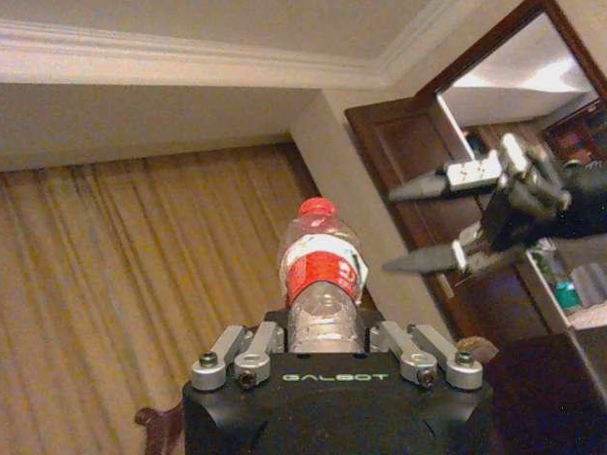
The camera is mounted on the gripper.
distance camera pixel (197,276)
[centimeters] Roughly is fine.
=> It's about 237 cm away.
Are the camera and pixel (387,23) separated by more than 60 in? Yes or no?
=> yes
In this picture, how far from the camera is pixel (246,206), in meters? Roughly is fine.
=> It's 2.80 m away.
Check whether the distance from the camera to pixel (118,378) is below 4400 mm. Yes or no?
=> yes
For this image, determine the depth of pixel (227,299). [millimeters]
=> 2423 mm from the camera.
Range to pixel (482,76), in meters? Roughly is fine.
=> I'd say 2.35 m.
